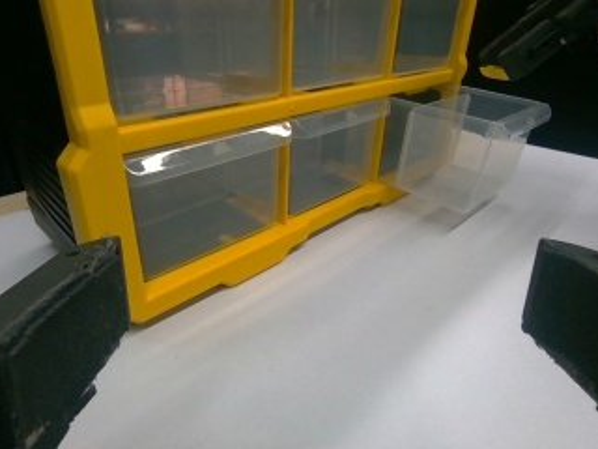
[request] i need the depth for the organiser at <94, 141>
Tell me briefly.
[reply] That's 17.6 cm.
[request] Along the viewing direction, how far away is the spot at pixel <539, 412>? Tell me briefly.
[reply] 20.6 cm or so.
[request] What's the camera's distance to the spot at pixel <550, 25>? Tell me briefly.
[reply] It's roughly 29.4 cm from the lens.
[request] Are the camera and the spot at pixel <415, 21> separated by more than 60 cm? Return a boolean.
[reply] false
